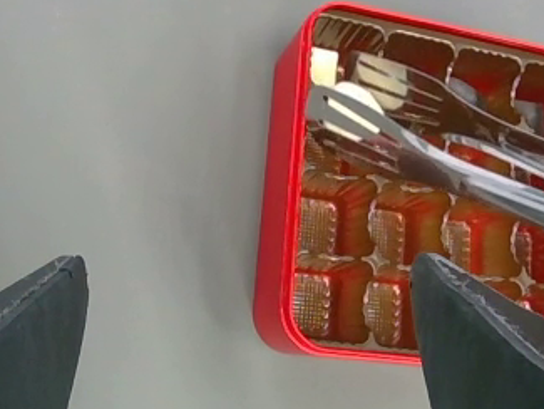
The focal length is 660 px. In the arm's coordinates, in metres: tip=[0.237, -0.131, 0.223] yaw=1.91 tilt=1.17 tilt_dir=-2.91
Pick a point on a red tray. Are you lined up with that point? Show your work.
Red tray: pixel (343, 232)
Where the gripper would land if lowered vertically: (155, 330)
Error right in the picture ≈ 0.103 m
Error up in the picture ≈ 0.056 m
Picture right, in the arm's axes = (cos(yaw), sin(yaw)) = (cos(1.91), sin(1.91)) = (-0.333, 0.943)
Picture up, in the arm's axes = (-sin(yaw), cos(yaw)) = (-0.943, -0.333)
Move = error right × picture right + error up × picture up = 0.103 × (-0.333, 0.943) + 0.056 × (-0.943, -0.333) = (-0.087, 0.078) m
Goal = tip + move = (0.237, -0.131) + (-0.087, 0.078) = (0.150, -0.053) m
Distance to move = √((-0.087)² + 0.078²) = 0.117 m
Lined up (within 0.02 m)? 0.117 ≥ 0.02, so no
